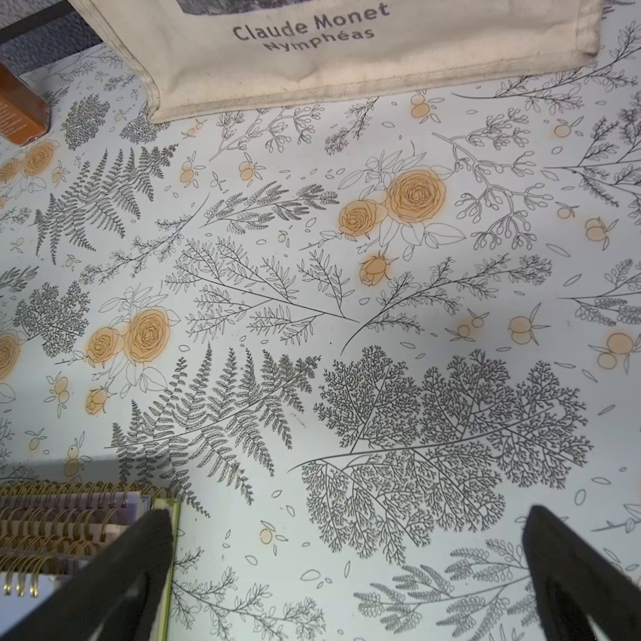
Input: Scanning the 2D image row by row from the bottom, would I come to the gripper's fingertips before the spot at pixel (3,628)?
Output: no
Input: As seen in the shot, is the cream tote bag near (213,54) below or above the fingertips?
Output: above
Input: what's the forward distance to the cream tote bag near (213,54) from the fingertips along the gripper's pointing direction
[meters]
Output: 0.271 metres
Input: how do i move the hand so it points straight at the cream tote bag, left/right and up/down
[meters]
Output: 0.101 metres left / 0.137 metres up
